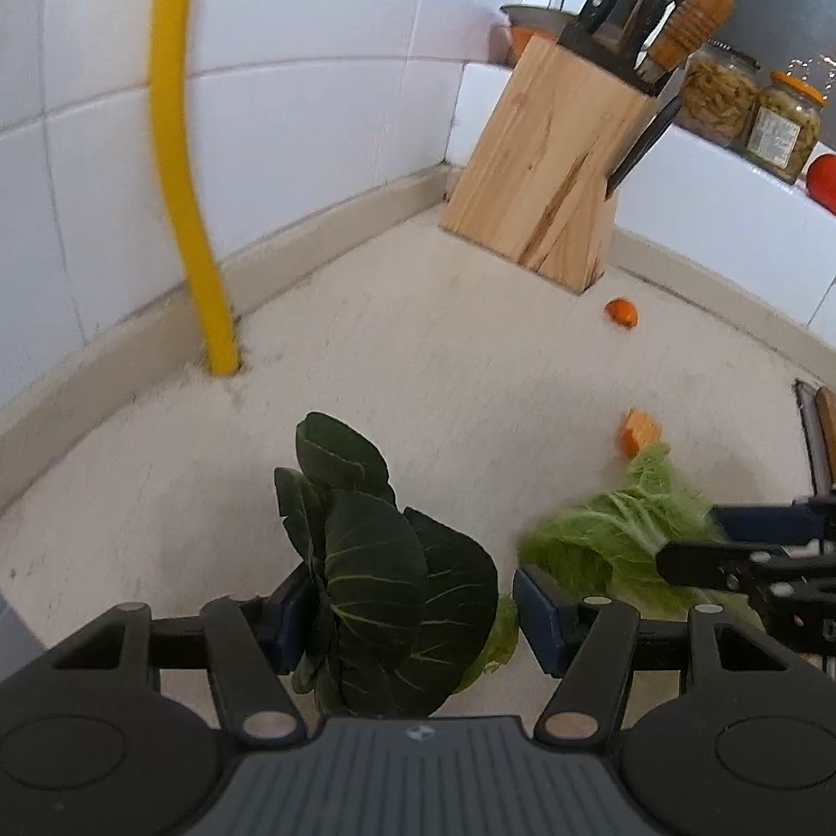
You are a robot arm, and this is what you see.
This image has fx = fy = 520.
Input: Need to know how long the dark green leaf near (374, 571) is before moving on.
Options: 4 cm | 7 cm
Output: 4 cm
Input: Could you work out the distance between the wooden knife block near (531, 201) and the dark green leaf near (374, 571)?
Options: 63 cm | 40 cm
Output: 40 cm
Input: What's the camera depth reading for the yellow pipe near (172, 154)?
Options: 66 cm | 20 cm | 37 cm
Output: 20 cm
Input: Is the dark green leaf near (374, 571) more than 6 cm in width?
Options: Yes | No
Output: No
